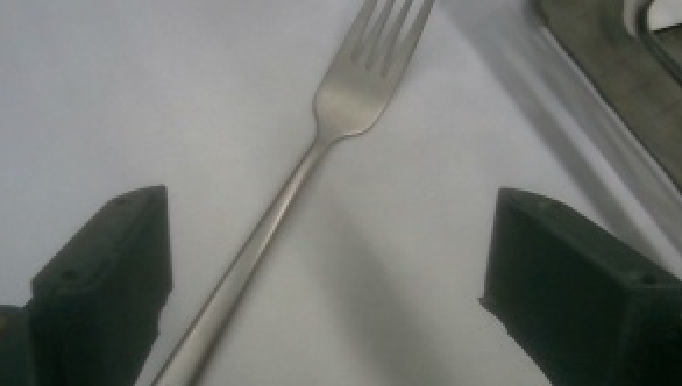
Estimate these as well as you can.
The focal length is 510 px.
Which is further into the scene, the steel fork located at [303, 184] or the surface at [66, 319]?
the steel fork located at [303, 184]
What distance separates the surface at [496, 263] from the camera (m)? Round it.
0.10 meters
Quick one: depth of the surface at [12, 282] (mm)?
157 millimeters
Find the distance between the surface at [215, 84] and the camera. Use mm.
175 millimeters
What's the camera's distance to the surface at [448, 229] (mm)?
166 millimeters
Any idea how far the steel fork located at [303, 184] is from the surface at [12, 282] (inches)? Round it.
4 inches
